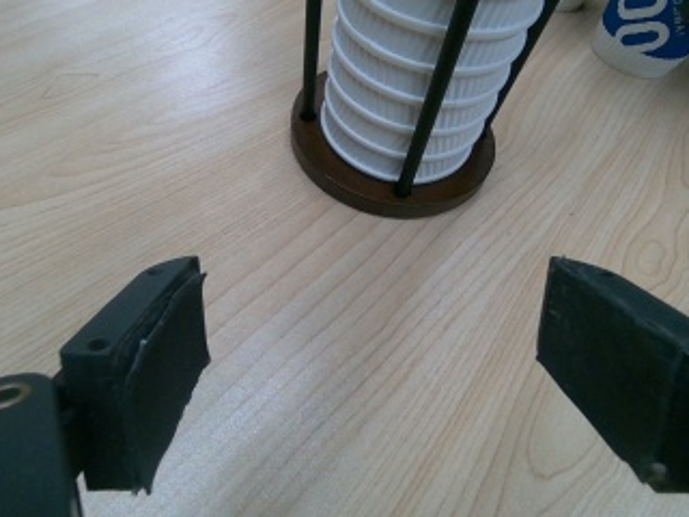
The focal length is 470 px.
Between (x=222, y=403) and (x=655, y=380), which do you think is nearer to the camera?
(x=655, y=380)

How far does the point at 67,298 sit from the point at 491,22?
0.603ft

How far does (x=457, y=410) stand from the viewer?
0.579 feet

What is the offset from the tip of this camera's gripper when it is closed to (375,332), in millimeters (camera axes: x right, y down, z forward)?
(7, 23, 76)

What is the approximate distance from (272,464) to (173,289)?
97mm

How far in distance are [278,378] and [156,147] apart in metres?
0.130

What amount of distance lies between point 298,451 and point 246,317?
5.4 centimetres

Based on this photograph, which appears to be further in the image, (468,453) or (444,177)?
(444,177)

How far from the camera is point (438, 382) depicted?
18.1 cm

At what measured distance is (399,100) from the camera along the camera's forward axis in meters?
0.182

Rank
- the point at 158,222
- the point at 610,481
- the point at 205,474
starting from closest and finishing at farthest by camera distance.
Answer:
the point at 205,474
the point at 610,481
the point at 158,222

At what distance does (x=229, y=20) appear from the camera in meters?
0.288

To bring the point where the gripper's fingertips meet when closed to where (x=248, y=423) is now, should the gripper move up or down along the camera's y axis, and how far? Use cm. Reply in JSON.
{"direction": "down", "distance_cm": 5.1}

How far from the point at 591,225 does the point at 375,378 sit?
143mm

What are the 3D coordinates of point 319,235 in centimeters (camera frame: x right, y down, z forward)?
(-1.1, -1.0, 21.0)

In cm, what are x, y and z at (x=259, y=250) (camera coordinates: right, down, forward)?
(-3.7, -0.3, 20.0)

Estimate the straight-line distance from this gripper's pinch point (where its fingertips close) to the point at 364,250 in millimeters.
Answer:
97

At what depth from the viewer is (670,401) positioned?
2.69 inches

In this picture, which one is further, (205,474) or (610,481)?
(610,481)

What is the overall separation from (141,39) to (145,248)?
149 millimetres

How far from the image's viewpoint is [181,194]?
0.210 metres

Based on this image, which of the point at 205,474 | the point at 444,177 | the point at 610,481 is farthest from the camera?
the point at 444,177

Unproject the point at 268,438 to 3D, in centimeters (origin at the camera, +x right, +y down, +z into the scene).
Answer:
(-2.7, 6.2, 16.0)

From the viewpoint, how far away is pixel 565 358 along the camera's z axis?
9.3 centimetres

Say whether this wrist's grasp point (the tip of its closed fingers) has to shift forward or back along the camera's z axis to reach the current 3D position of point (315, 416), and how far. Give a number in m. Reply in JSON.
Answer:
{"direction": "forward", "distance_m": 0.054}

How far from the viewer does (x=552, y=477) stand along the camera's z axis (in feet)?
0.553

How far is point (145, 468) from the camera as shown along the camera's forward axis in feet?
0.227
